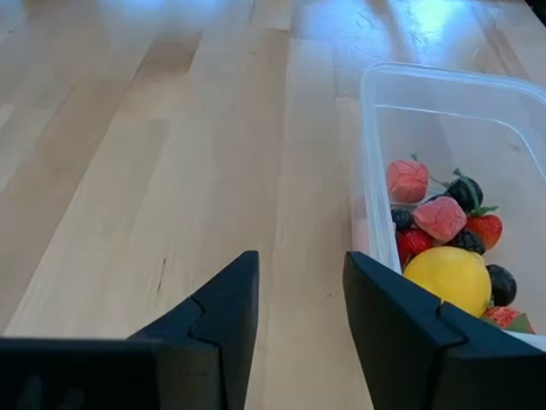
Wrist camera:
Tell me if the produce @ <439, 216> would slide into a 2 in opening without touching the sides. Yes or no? Yes.
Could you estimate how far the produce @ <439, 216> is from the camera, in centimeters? Around 24.7 cm.
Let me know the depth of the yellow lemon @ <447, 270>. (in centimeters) Around 21.9 cm.
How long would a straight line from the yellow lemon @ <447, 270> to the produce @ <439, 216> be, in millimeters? Around 42 mm.
